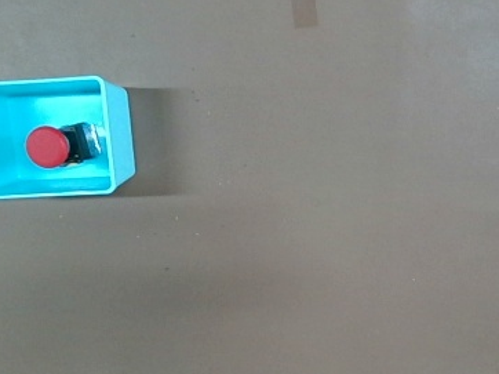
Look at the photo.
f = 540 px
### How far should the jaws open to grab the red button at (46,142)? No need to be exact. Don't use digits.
four centimetres

